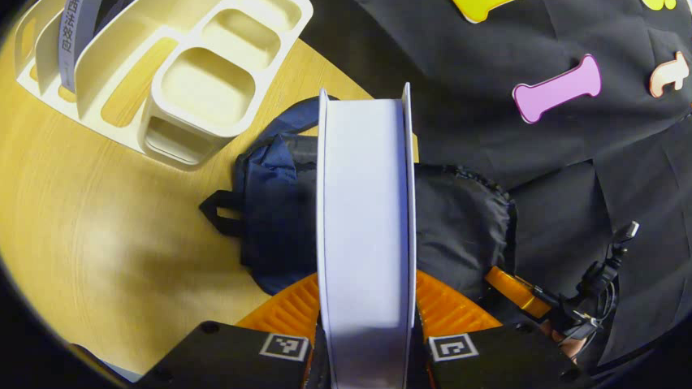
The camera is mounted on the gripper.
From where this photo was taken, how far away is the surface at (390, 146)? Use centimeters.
About 11.8 centimeters
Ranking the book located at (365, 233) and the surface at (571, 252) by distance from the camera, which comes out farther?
The surface at (571, 252)
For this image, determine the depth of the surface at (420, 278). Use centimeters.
About 12.7 centimeters
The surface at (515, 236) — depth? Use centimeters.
About 29.0 centimeters
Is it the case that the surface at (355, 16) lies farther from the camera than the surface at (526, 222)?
No
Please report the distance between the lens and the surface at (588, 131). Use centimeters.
About 52.5 centimeters
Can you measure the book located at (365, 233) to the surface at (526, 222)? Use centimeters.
About 90.8 centimeters
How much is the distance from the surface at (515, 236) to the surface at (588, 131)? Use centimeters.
About 64.4 centimeters
